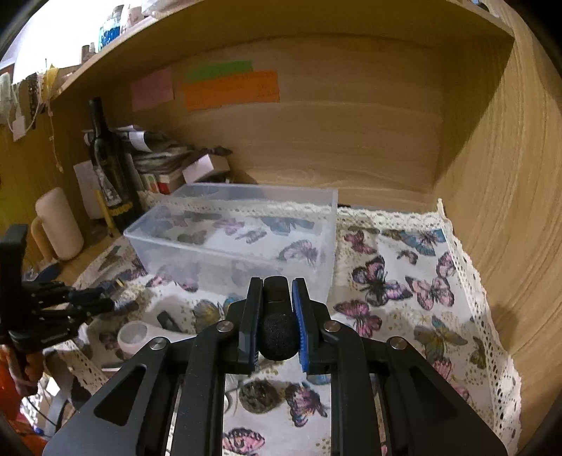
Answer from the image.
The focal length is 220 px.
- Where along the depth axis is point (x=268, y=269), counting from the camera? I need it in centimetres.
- 19.1 cm.
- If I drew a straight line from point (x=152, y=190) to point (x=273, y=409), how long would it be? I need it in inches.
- 16.9 in.
